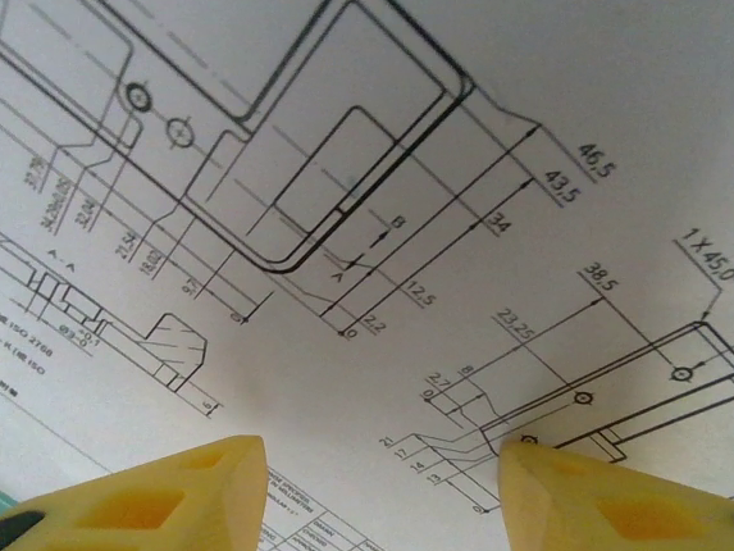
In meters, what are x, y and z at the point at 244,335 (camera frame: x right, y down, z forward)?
(-0.023, 0.011, 0.094)

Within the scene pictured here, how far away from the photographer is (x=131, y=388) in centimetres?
11.0

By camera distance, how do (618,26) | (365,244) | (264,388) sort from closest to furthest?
(618,26)
(365,244)
(264,388)

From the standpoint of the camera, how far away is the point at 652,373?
0.077 metres

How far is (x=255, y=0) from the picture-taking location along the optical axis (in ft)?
0.202

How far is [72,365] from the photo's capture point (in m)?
0.112

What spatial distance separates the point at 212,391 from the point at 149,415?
0.82 inches

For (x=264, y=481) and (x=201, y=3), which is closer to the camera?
(x=201, y=3)

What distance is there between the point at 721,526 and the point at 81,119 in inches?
4.14

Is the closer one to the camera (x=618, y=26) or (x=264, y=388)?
(x=618, y=26)

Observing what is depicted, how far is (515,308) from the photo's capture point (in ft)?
0.252

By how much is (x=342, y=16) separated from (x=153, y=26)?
2.7 centimetres

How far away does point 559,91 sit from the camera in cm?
6.0

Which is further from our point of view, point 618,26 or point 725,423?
point 725,423

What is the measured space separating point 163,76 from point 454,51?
4.1 cm

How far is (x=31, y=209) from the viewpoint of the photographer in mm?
91

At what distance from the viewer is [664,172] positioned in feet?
0.202

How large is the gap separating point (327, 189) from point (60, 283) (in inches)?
2.43

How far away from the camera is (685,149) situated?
0.195 feet

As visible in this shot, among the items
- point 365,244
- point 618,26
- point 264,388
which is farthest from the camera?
point 264,388

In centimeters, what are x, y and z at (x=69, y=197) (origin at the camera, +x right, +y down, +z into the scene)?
(-5.1, -1.3, 8.8)

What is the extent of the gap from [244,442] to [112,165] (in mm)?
50

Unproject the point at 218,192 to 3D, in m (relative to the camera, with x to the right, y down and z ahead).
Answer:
(-0.023, -0.013, 0.079)
